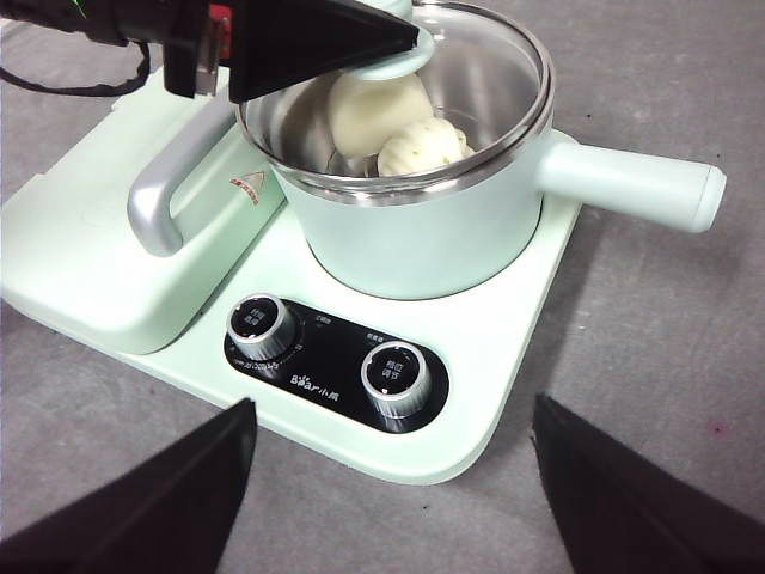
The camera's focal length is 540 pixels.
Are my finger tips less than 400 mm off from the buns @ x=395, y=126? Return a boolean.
true

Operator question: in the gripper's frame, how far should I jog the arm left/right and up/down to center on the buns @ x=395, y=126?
1 mm to the right; 45 mm up

